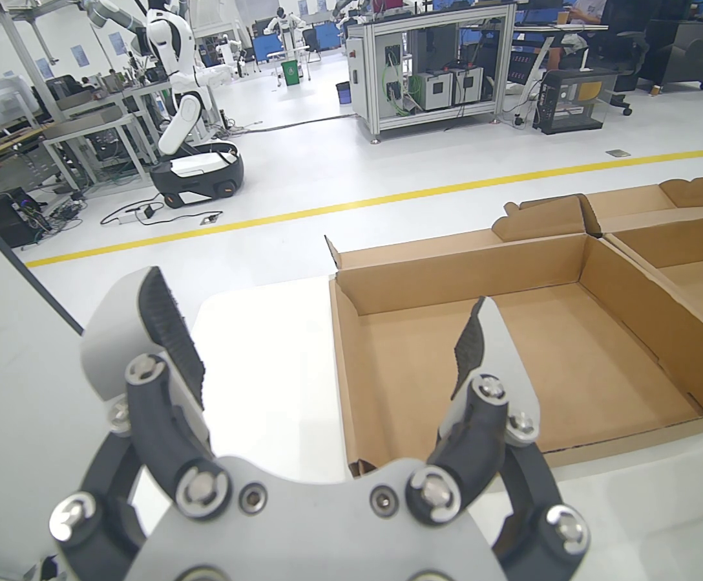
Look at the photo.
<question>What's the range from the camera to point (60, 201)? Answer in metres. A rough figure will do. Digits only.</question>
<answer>2.8</answer>
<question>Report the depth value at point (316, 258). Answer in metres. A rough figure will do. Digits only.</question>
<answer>1.7</answer>
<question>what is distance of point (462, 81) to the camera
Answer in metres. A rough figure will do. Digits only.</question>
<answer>2.7</answer>
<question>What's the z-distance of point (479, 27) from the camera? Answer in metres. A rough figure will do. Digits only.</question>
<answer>2.7</answer>
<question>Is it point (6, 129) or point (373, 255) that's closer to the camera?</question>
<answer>point (373, 255)</answer>
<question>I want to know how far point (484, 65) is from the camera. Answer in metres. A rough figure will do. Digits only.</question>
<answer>2.8</answer>
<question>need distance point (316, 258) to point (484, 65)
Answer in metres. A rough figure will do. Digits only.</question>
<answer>2.6</answer>
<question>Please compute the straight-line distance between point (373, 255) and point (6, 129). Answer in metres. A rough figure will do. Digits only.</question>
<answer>4.0</answer>
